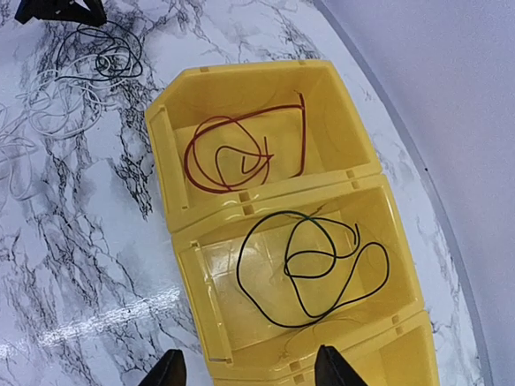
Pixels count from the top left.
Query: The yellow plastic bin located at (307, 143) right of the gripper? True or false?
Result: true
Query: Along the line the hand is pointing, how far ahead of the fingertips does the yellow plastic bin located at (307, 143) lie, in centimetres?
Result: Roughly 25.2cm ahead of the tips.
